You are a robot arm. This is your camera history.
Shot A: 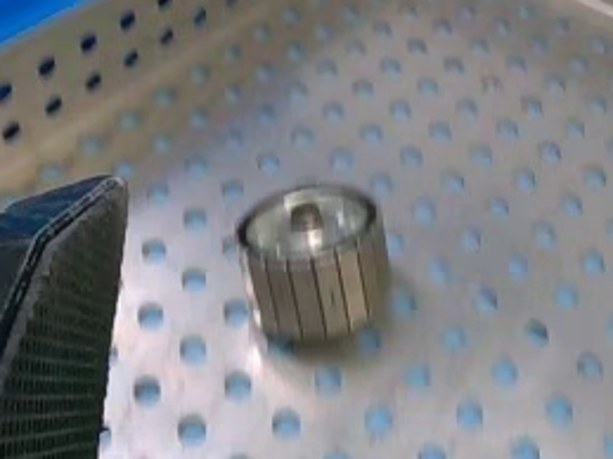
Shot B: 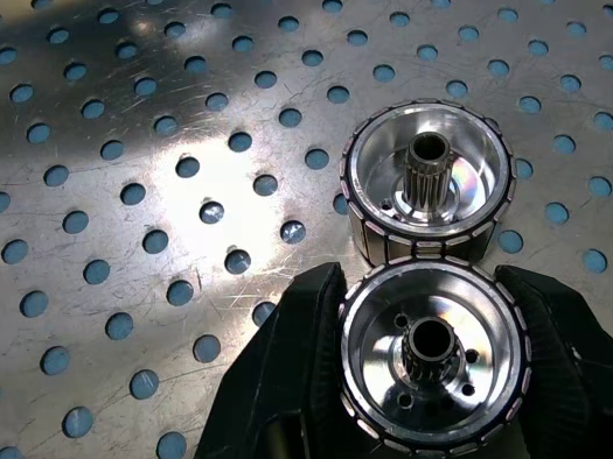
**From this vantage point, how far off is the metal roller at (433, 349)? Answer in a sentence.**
From the viewpoint of this photo, the metal roller at (433, 349) is 8.6 centimeters away.

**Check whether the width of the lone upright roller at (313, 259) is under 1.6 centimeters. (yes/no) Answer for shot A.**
no

